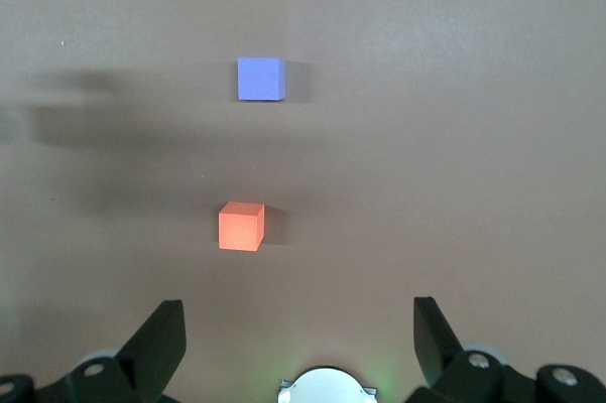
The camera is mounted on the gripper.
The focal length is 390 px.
Q: Checking alignment with the purple block: does the arm go left or right?
A: That's left.
Q: How far is it, along the gripper's heading, from the fingertips to the purple block?
A: 41.8 cm or so.
Q: Up or down in the image to point at the purple block?
A: The gripper should go up.
